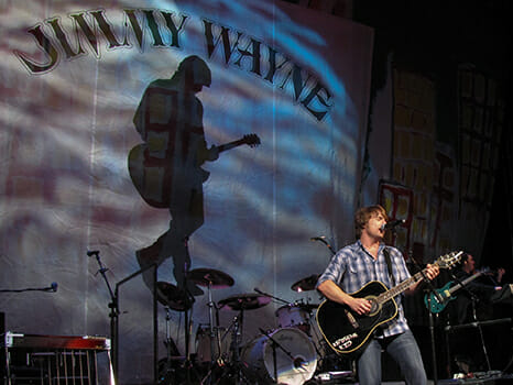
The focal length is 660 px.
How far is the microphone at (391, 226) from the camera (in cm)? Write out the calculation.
Opposite edges: (380, 227), (406, 223)
Real span across the line of sight: about 18.6 cm
Span in the image = sqrt((406 - 380)^2 + (227 - 223)^2) = 26 px
Depth = focal length * real span / span in the image = 660 * 18.6 / 26 = 472.2 cm
